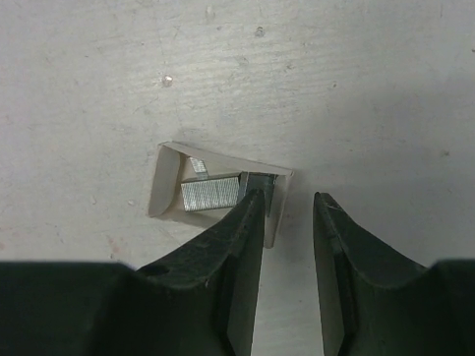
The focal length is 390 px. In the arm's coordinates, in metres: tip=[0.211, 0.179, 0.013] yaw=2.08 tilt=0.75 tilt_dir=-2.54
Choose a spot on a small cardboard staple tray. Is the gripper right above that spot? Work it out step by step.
Small cardboard staple tray: at (174, 167)
Going straight down, the gripper lands at: (290, 194)
Gap right in the picture ≈ -0.048 m
Gap up in the picture ≈ 0.010 m
Picture right, in the arm's axes = (cos(yaw), sin(yaw)) = (cos(2.08), sin(2.08)) = (-0.487, 0.873)
Picture up, in the arm's axes = (-sin(yaw), cos(yaw)) = (-0.873, -0.487)
Move = gap right × picture right + gap up × picture up = -0.048 × (-0.487, 0.873) + 0.010 × (-0.873, -0.487) = (0.015, -0.047) m
Goal = tip + move = (0.211, 0.179) + (0.015, -0.047) = (0.226, 0.132) m
Distance to move = √(0.015² + (-0.047)²) = 0.049 m
Lined up (within 0.02 m)? 0.049 ≥ 0.02, so no
